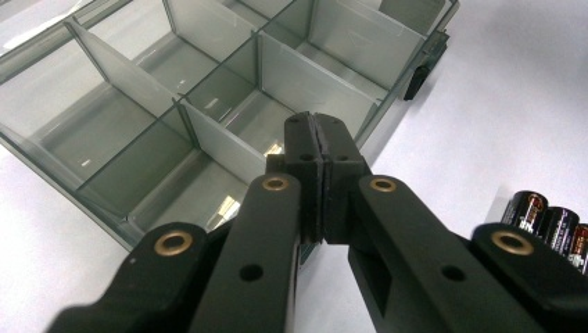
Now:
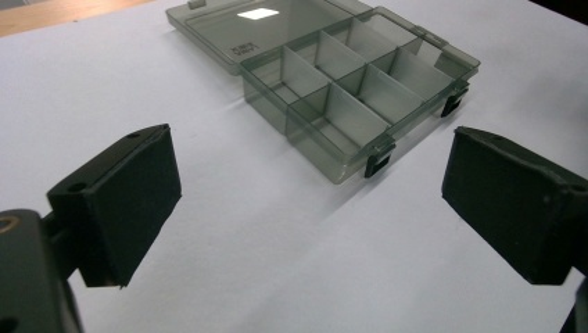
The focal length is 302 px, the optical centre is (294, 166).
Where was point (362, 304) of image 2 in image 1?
out of view
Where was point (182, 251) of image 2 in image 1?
out of view
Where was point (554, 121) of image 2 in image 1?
[569, 63]
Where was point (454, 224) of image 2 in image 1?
hidden
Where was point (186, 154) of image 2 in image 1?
out of view
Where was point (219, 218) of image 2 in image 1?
out of view
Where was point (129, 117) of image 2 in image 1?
out of view
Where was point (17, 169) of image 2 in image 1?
out of view
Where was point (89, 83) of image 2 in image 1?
out of view
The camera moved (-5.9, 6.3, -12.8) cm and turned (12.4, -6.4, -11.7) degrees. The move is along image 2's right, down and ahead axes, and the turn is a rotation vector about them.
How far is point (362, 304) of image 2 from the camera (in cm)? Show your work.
In image 1: out of view, so can't triangulate
Estimated depth ≈ 19.1 cm
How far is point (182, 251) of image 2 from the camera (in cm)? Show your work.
In image 1: out of view, so can't triangulate
Estimated depth ≈ 19.8 cm
